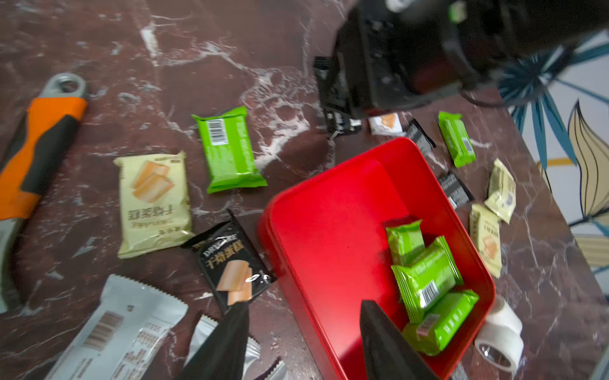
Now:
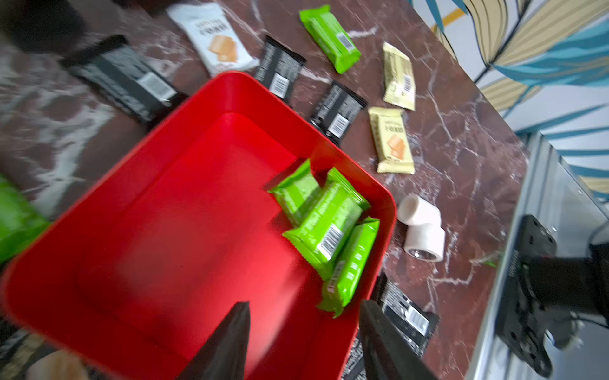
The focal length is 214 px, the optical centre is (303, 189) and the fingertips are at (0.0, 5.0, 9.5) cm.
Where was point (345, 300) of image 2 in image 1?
[440, 346]
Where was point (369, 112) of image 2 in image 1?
[472, 207]
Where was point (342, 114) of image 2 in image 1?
[452, 198]
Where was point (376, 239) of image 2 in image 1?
[471, 312]
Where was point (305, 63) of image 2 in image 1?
[433, 148]
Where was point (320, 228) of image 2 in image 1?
[423, 278]
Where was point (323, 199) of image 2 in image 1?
[430, 256]
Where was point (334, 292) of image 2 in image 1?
[428, 335]
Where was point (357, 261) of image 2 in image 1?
[454, 320]
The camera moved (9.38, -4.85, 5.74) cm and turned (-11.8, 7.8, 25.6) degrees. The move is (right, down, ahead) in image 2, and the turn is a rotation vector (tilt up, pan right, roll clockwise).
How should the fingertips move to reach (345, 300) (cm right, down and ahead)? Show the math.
Same point in image 1: (440, 346)
Lens distortion: small
Without the rotation = (440, 346) rotated by (11.8, -7.8, -25.6) degrees = (429, 224)
Shift in x = 429 − 345 = 84 px
Pixels from centre = 429 − 303 = 126 px
Depth = (focal length × move right − pixels from centre × move ahead) ÷ shift = (214 × 9.38 − 126 × 5.74) ÷ 84 = (2007.32 − 723.24) ÷ 84 = 1284.08 ÷ 84 = 15.3 cm
Right of the camera ≈ 3.0 cm
Down from the camera ≈ 7.5 cm
Offset = (right, down, depth) − fingertips = (3.0, 7.5, 15.3) − (0.0, 5.0, 9.5) = (3.0, 2.5, 5.8) cm
Between the fingers? no
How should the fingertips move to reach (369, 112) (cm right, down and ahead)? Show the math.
Same point in image 1: (472, 207)
Lens distortion: small
Without the rotation = (472, 207) rotated by (11.8, -7.8, -25.6) degrees = (417, 100)
Shift in x = 417 − 369 = 48 px
Pixels from centre = 417 − 303 = 114 px
Depth = (focal length × move right − pixels from centre × move ahead) ÷ shift = (214 × 9.38 − 114 × 5.74) ÷ 48 = (2007.32 − 654.36) ÷ 48 = 1352.96 ÷ 48 = 28.2 cm
Right of the camera ≈ 8.7 cm
Down from the camera ≈ -9.6 cm
Offset = (right, down, depth) − fingertips = (8.7, -9.6, 28.2) − (0.0, 5.0, 9.5) = (8.7, -14.6, 18.7) cm
Between the fingers? no
